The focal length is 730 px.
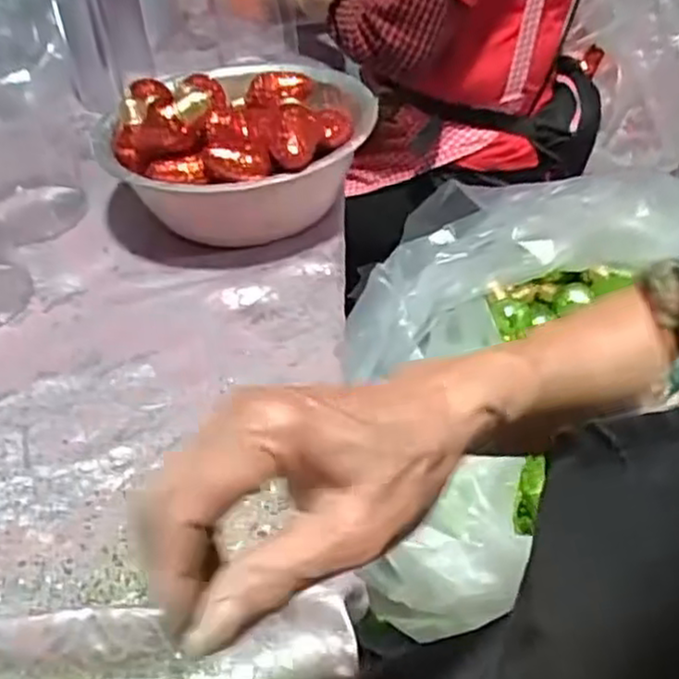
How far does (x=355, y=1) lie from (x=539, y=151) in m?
0.31

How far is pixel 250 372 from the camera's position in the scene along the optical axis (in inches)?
24.58

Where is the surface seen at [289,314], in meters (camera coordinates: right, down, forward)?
(-0.047, -0.023, 0.678)

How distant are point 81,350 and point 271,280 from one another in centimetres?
18.8

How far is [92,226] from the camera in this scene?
2.731 ft

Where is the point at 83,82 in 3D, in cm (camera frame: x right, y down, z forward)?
(-37.5, -37.5, 108.4)

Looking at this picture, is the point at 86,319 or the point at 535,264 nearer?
the point at 86,319

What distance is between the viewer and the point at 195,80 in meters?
0.80

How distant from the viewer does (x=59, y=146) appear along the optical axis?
0.97 m

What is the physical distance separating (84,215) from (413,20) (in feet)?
1.44

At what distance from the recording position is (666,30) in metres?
1.60

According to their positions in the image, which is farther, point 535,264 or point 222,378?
point 535,264

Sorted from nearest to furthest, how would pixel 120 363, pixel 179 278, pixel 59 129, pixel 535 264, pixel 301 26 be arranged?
1. pixel 120 363
2. pixel 179 278
3. pixel 535 264
4. pixel 59 129
5. pixel 301 26

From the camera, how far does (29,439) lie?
58.5 centimetres

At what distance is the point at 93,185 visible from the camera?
861mm

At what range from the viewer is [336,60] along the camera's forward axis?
44.78 inches

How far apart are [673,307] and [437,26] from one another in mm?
638

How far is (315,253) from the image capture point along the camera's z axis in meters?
0.74

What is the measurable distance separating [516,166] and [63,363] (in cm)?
65.7

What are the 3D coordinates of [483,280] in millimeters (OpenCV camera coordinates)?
(175, -71, 894)

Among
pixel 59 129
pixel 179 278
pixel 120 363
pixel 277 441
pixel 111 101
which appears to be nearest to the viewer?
pixel 277 441

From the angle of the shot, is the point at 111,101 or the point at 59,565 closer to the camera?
the point at 59,565

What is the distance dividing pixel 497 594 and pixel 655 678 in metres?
0.36
